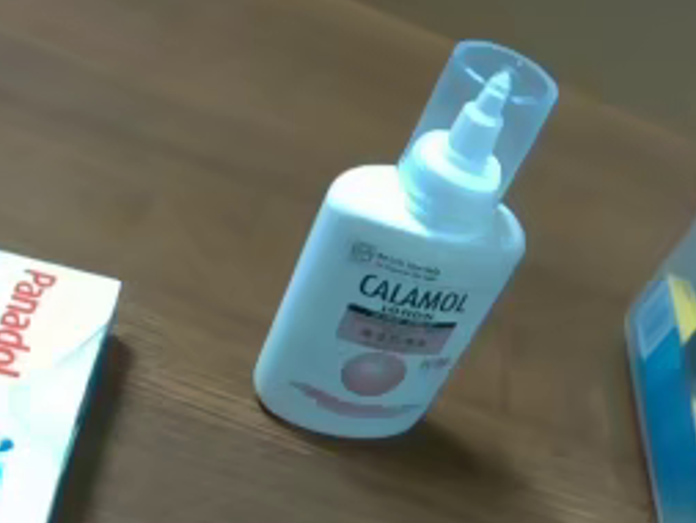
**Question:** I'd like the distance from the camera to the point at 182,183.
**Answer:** 39.0 centimetres

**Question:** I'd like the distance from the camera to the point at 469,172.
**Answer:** 24.4 centimetres

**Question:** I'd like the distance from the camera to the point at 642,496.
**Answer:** 33.6 centimetres

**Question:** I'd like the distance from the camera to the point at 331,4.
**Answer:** 58.1 centimetres

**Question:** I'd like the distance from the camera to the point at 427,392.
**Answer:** 29.9 centimetres

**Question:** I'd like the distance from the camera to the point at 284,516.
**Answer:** 27.7 centimetres

